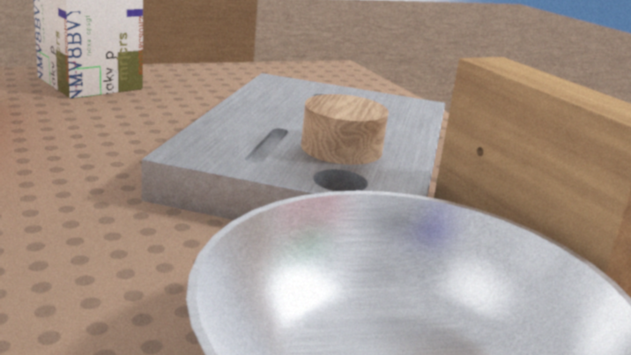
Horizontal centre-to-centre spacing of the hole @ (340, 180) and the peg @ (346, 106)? 2 inches
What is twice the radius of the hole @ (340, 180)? 1 inch
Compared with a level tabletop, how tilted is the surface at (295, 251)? 48 degrees
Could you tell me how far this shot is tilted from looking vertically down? 66 degrees
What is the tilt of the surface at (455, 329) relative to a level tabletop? 3 degrees
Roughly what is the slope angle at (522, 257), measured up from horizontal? 56 degrees
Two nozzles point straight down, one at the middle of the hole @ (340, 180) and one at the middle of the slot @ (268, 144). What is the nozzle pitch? 2 inches
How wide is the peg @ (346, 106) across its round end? 2 inches
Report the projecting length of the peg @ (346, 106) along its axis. 1 inch
